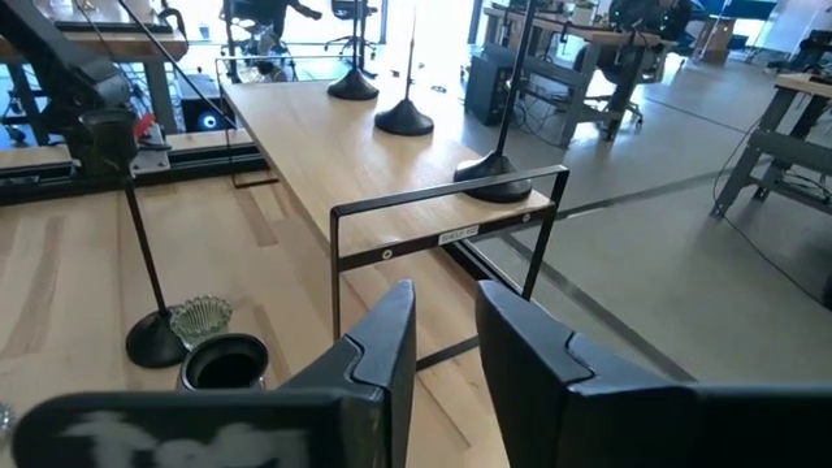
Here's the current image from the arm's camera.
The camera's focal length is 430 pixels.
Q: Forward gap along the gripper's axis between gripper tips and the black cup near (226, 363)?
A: About 5.1 cm
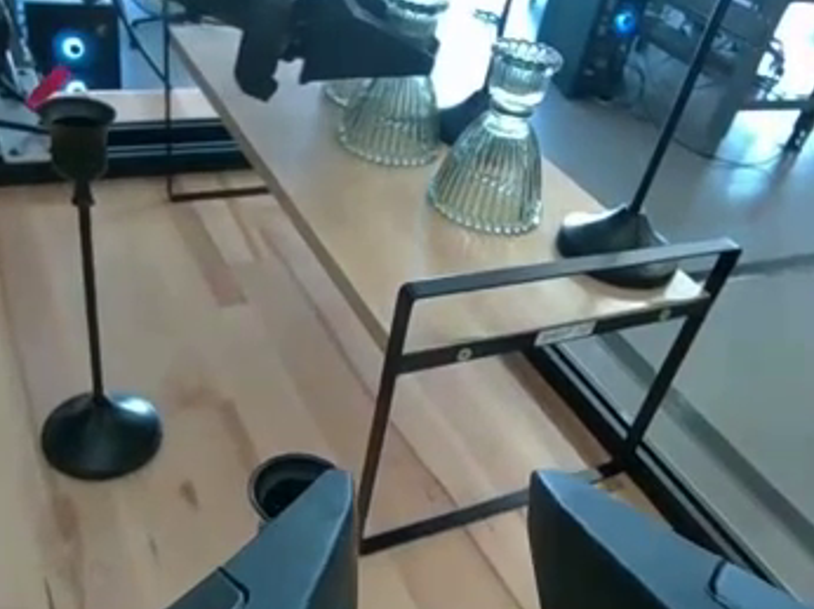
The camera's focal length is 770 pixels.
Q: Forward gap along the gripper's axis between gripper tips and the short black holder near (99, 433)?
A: About 31.1 cm
